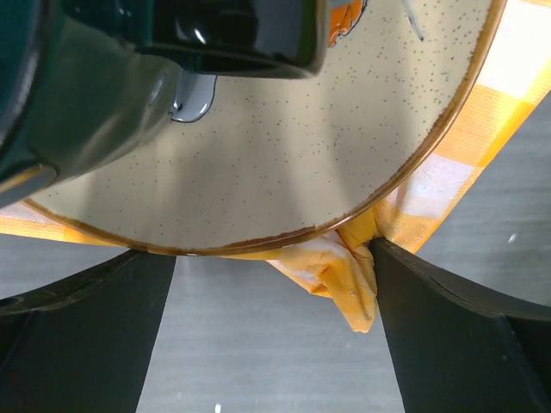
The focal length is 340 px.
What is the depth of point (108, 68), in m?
0.067
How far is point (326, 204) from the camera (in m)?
0.111
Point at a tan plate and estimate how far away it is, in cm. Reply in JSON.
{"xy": [287, 158], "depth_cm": 11.0}
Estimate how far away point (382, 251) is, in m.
0.131
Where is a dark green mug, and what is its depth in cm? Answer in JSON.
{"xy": [98, 72], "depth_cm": 6.6}
